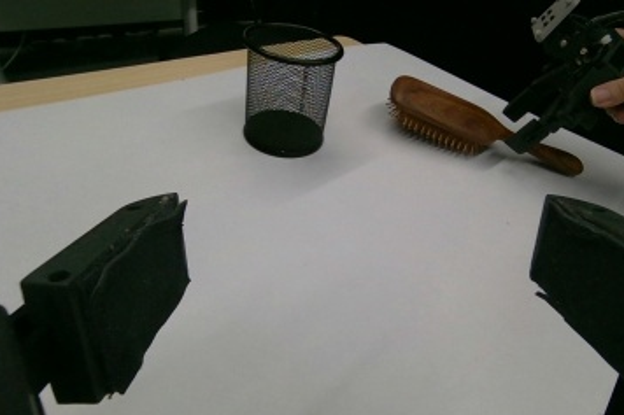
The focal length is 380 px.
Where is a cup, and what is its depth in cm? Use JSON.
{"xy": [297, 100], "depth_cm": 33.3}
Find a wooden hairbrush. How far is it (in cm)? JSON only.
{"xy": [447, 119], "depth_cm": 41.5}
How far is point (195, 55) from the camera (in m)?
1.011
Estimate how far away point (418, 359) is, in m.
0.240
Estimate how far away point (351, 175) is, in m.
0.371
